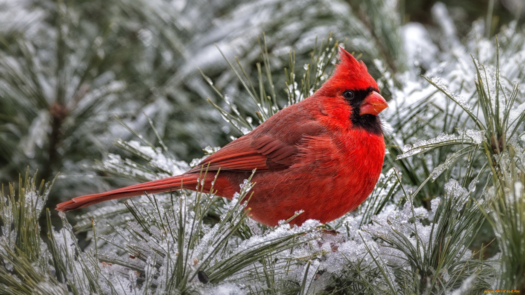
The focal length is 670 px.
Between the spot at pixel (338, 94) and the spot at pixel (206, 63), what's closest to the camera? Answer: The spot at pixel (338, 94).
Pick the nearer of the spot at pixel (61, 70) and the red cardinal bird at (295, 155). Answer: The red cardinal bird at (295, 155).
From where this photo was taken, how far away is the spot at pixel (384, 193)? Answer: Approximately 39.8 cm.
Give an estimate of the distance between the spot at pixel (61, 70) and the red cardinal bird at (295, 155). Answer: Approximately 21.1 cm.
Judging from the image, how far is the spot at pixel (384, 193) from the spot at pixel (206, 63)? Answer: Approximately 21.7 cm.
